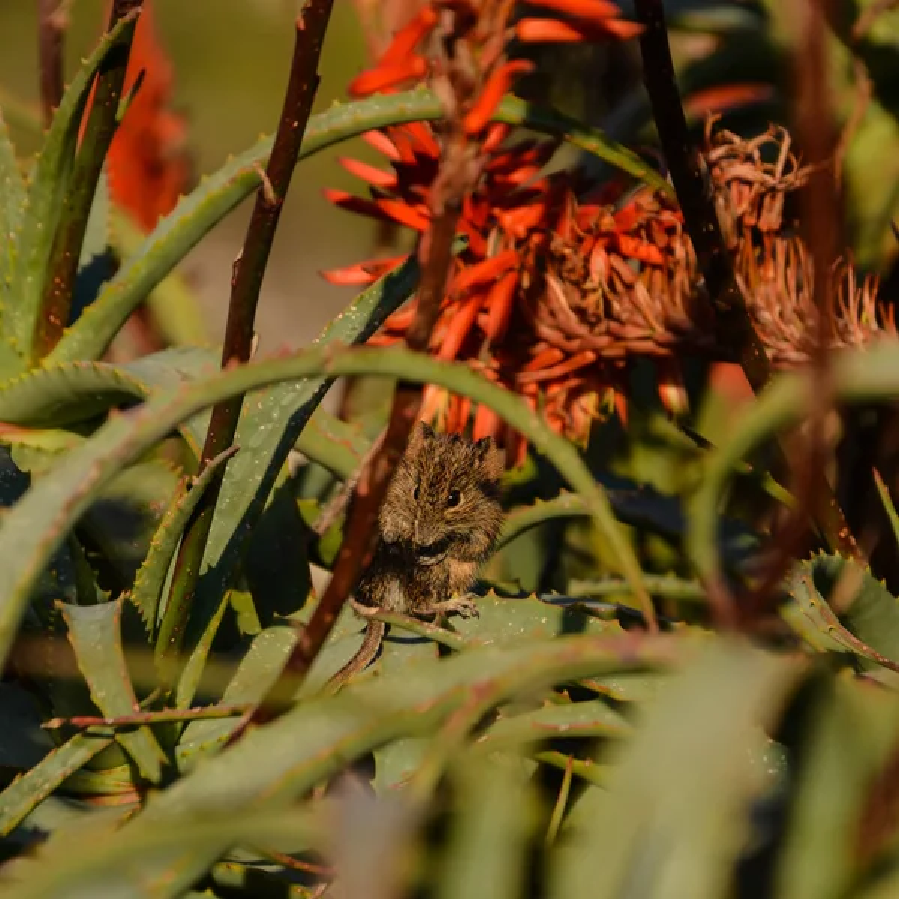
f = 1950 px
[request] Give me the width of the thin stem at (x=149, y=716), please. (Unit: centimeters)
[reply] 0.4
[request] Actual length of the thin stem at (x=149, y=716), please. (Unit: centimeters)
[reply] 8.1
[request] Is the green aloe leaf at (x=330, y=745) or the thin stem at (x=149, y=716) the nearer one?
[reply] green aloe leaf
